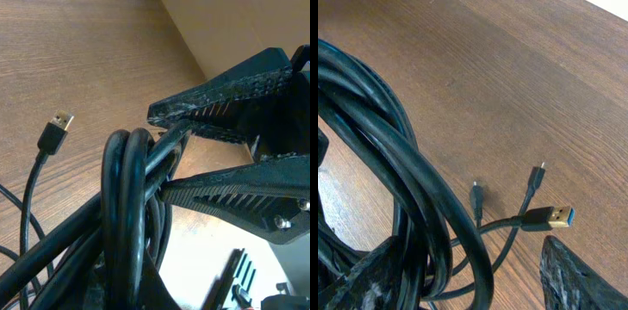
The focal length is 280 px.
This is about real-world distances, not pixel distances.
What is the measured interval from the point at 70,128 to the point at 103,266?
1.261 ft

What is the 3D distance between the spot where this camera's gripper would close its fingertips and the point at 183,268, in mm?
446

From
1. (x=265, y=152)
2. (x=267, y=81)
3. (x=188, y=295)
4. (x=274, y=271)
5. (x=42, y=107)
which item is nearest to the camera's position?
(x=267, y=81)

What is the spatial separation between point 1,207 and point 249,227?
0.28 m

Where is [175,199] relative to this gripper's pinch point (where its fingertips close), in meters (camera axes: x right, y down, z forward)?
(0.020, -0.012, 0.043)

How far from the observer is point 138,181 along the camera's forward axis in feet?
0.26

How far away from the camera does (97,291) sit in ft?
0.20

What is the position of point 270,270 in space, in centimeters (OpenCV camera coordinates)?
(99.5, 100.4, 251.5)

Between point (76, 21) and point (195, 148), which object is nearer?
point (76, 21)

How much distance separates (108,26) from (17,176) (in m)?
0.42

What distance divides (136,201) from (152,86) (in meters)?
0.61

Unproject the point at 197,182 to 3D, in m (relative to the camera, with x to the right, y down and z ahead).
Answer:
(0.019, 0.012, 0.130)

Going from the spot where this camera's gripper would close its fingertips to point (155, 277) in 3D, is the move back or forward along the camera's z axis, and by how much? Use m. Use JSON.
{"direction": "back", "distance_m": 0.027}

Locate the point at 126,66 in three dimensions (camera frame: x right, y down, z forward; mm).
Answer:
(-63, -194, 611)

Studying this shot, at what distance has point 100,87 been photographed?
20.48 inches

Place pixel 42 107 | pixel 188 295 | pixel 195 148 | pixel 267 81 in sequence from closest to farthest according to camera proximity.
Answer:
pixel 267 81 < pixel 42 107 < pixel 188 295 < pixel 195 148

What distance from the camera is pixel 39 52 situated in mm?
439

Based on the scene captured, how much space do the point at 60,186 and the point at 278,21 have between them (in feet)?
2.42

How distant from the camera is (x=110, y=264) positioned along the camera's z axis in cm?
7.0

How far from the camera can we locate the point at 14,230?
31.0cm

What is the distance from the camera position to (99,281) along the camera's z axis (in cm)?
6.4

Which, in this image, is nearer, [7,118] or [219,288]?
[7,118]

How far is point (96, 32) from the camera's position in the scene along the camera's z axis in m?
0.57

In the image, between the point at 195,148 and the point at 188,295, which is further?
the point at 195,148

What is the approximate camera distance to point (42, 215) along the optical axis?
343mm

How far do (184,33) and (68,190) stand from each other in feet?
2.38

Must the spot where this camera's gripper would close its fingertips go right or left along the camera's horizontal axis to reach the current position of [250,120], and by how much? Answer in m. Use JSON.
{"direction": "right", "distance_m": 0.069}
